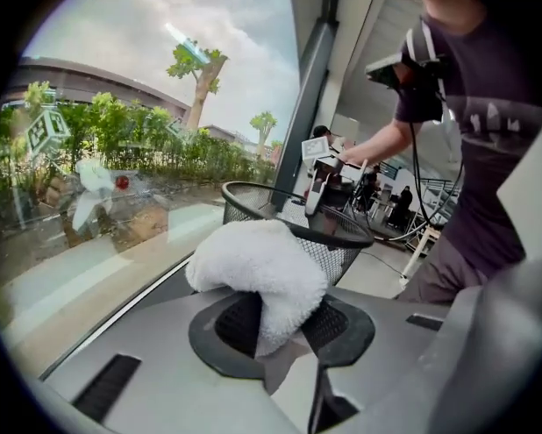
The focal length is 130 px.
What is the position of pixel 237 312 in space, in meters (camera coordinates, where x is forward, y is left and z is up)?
(0.073, 0.022, -0.061)

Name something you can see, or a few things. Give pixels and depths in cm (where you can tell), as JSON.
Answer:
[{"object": "round black wire-mesh trash bin", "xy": [335, 245]}, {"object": "white fluffy cloth", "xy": [257, 266], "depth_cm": 7.9}]

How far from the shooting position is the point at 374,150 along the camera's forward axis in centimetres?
25.1

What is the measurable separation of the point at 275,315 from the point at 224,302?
3.8cm

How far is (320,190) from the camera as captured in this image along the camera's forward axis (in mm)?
266

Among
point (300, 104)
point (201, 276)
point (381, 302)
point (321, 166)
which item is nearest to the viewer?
point (381, 302)

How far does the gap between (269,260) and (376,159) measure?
35.9 cm

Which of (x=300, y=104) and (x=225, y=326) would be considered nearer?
(x=225, y=326)

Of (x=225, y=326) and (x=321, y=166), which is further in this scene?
(x=321, y=166)

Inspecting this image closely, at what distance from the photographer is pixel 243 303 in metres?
0.077

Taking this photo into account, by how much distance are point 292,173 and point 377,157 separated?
0.719 metres

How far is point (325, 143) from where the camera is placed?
0.879ft

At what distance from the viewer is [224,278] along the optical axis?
8.0 centimetres

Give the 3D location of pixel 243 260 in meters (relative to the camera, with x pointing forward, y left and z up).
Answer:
(0.080, 0.017, -0.028)

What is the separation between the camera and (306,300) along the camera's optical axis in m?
0.075

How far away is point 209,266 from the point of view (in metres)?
0.081

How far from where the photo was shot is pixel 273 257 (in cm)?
8.2

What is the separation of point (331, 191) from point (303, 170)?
143.8cm
